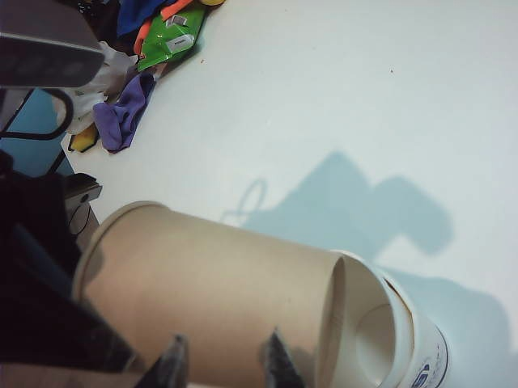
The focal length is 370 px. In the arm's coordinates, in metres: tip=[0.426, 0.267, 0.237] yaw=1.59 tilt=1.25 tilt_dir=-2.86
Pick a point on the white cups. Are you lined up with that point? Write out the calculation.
White cups: pixel (405, 339)
Spot straight below the gripper: (300, 358)
Gap right in the image ≈ 0.011 m
Gap up in the image ≈ 0.018 m
Image right, in the arm's axes = (cos(yaw), sin(yaw)) = (cos(1.59), sin(1.59)) = (-0.019, 1.000)
Image up, in the arm's axes = (-sin(yaw), cos(yaw)) = (-1.000, -0.019)
Move = gap right × image right + gap up × image up = 0.011 × (-0.019, 1.000) + 0.018 × (-1.000, -0.019) = (-0.018, 0.011) m
Target = tip + move = (0.426, 0.267) + (-0.018, 0.011) = (0.408, 0.278) m
Distance to move = √((-0.018)² + 0.011²) = 0.021 m
Lined up (within 0.02 m)? 0.021 ≥ 0.02, so no
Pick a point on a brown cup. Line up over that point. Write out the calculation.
Brown cup: pixel (211, 286)
Spot straight below the gripper: (300, 358)
Gap right in the image ≈ -0.025 m
Gap up in the image ≈ 0.023 m
Image right, in the arm's axes = (cos(yaw), sin(yaw)) = (cos(1.59), sin(1.59)) = (-0.019, 1.000)
Image up, in the arm's axes = (-sin(yaw), cos(yaw)) = (-1.000, -0.019)
Move = gap right × image right + gap up × image up = -0.025 × (-0.019, 1.000) + 0.023 × (-1.000, -0.019) = (-0.023, -0.025) m
Target = tip + move = (0.426, 0.267) + (-0.023, -0.025) = (0.403, 0.242) m
Distance to move = √((-0.023)² + (-0.025)²) = 0.034 m
Lined up to begin with (within 0.02 m)? 0.034 ≥ 0.02, so no
